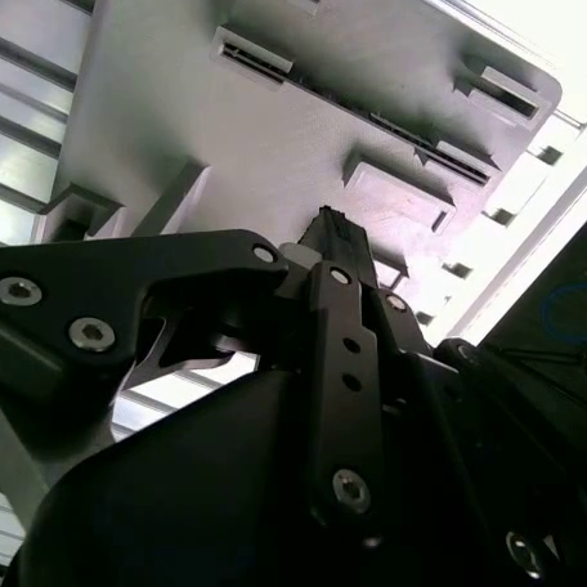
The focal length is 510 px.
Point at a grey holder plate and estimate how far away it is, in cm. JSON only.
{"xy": [279, 79], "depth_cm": 22.3}
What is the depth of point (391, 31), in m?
0.231
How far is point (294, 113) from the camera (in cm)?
25.2
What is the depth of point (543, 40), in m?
0.233
